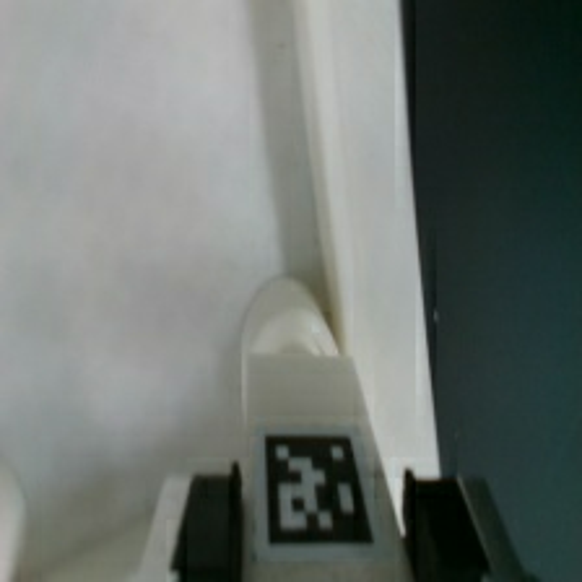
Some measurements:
Operator: Please tell me the depth of the surface at (211, 87) as seen from the camera.
Robot: 140 mm
Operator: Please tell me the depth of the surface at (141, 300) as seen from the camera.
Robot: 145 mm
Operator: Please tell me the depth of the surface at (367, 149) as seen from the camera.
Robot: 124 mm
Operator: Please tell me the depth of the surface at (406, 133) as seen from the camera.
Robot: 126 mm
